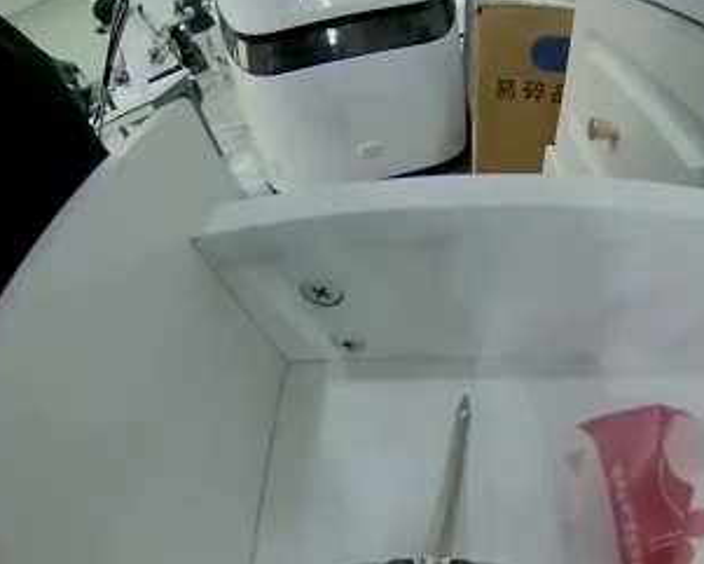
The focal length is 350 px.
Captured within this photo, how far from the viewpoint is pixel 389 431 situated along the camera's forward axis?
13.7 centimetres

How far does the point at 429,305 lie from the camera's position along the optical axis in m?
0.127

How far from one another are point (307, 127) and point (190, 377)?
0.922 m

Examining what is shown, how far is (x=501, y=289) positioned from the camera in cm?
11.5

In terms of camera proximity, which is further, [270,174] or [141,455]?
[270,174]

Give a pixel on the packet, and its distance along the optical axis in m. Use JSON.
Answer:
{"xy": [698, 525], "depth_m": 0.053}

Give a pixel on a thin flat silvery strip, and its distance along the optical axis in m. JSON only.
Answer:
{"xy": [450, 476], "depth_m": 0.118}

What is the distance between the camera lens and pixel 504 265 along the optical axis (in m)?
0.108

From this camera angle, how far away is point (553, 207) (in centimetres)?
9.1

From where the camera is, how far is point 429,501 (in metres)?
0.115

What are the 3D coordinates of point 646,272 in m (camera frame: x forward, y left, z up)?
(0.094, -0.095, 0.009)

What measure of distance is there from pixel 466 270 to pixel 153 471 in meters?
0.117

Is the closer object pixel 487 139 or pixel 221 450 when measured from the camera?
pixel 221 450

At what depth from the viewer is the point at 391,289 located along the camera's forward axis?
0.125 m

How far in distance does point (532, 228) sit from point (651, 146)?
0.210 metres

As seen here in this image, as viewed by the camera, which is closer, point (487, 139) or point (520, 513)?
point (520, 513)

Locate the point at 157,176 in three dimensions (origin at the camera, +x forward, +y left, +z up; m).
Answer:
(0.112, 0.061, 0.035)

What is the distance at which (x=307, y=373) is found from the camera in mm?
165

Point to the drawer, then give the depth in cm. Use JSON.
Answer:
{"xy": [125, 466], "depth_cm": 8.6}

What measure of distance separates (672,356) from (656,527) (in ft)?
0.276
